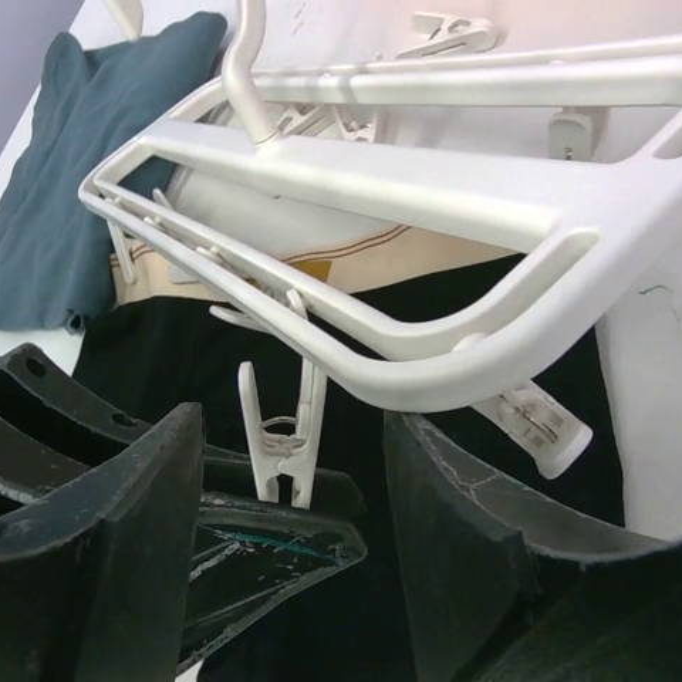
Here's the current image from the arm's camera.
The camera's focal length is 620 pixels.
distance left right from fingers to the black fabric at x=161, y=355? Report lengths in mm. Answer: left: 79
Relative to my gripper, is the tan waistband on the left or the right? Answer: right
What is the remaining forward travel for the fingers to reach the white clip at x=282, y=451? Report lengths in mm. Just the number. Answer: 9
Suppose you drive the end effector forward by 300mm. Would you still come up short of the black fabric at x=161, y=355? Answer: No
